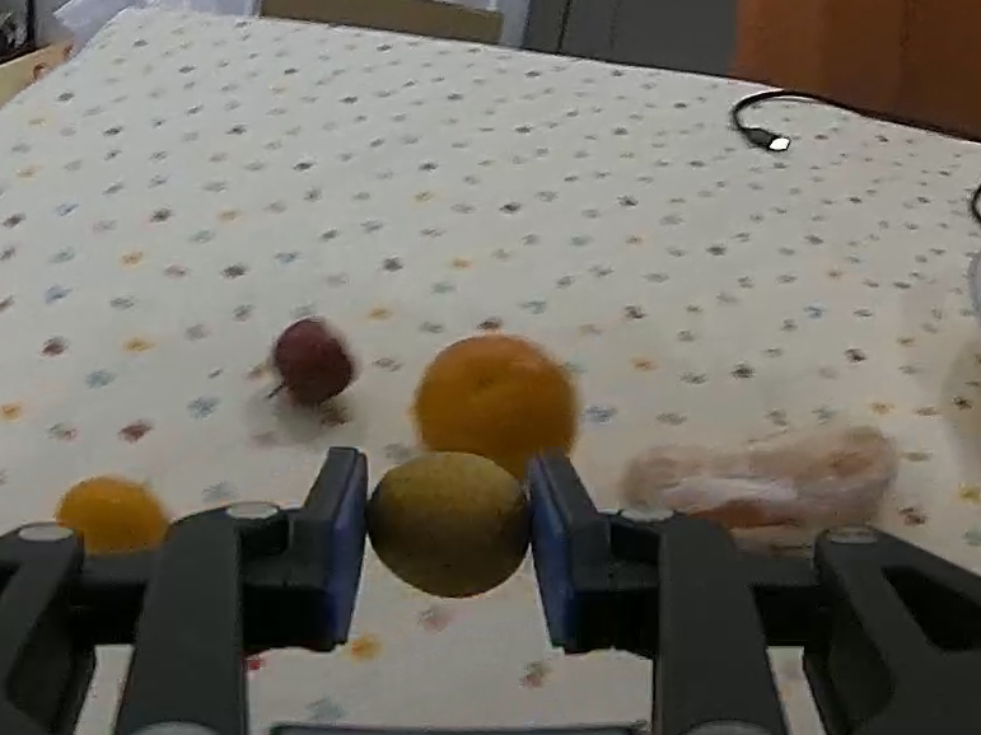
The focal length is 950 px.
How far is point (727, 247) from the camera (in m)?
0.395
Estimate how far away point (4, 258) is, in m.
0.303
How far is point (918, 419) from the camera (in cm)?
30.3
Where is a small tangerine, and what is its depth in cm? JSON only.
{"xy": [111, 513], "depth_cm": 19.5}
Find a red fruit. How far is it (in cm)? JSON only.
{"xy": [314, 357], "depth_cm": 26.0}
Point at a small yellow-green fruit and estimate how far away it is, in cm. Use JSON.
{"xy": [449, 523], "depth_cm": 13.1}
